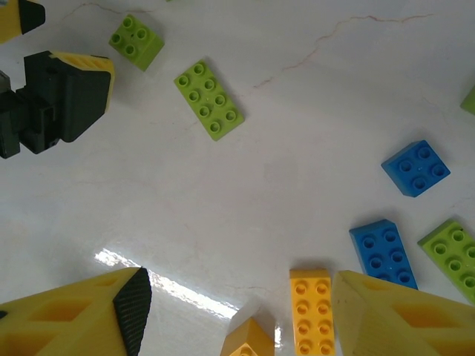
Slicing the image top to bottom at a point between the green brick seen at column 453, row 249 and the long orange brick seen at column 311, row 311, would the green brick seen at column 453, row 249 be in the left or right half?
Right
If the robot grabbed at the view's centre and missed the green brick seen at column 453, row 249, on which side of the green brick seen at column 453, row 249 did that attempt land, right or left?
Left
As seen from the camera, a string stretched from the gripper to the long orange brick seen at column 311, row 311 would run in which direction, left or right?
Right
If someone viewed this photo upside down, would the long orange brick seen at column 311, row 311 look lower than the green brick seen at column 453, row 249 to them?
No
